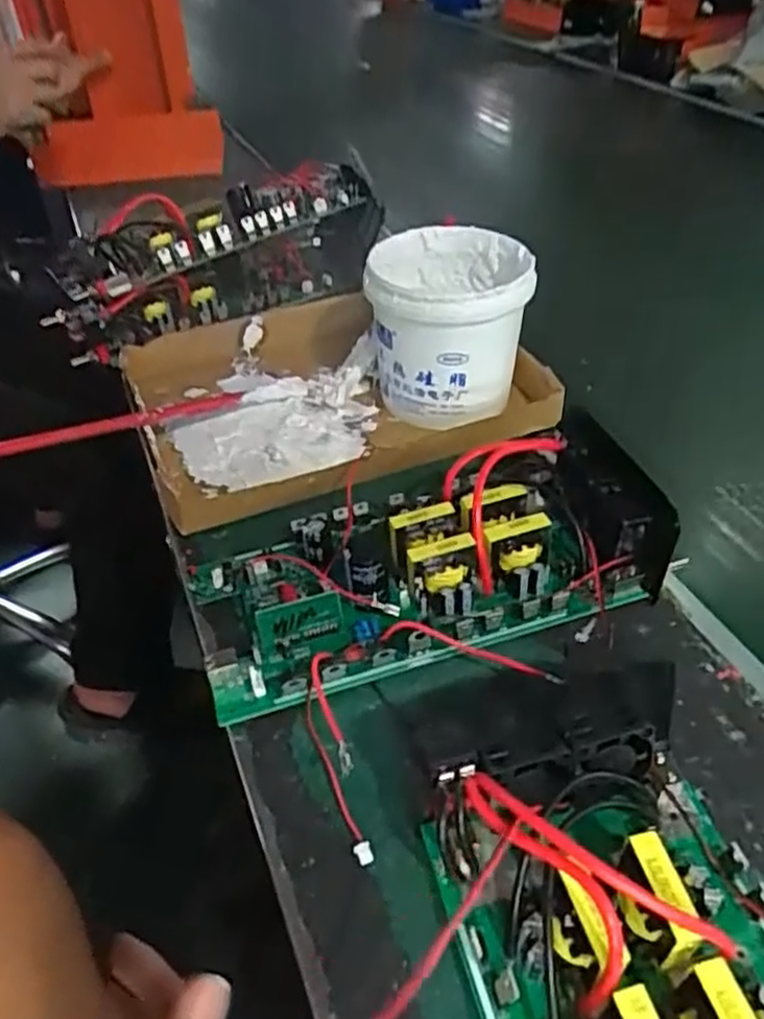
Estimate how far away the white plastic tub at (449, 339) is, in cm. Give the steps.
Edge pixels: (446, 225), (446, 430)
Actual size ≈ 16.3 cm
Apparent size = 430 - 225 = 205 px
Focal length ≈ 760 px
Distance = focal length * actual size / apparent size = 760 * 16.3 / 205 = 60.4 cm
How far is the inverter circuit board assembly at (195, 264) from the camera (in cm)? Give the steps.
Edge pixels: (47, 316), (384, 210)
Actual size ≈ 34.5 cm
Apparent size = sqrt((384 - 47)^2 + (316 - 210)^2) = 353 px
Distance = focal length * actual size / apparent size = 760 * 34.5 / 353 = 74.3 cm
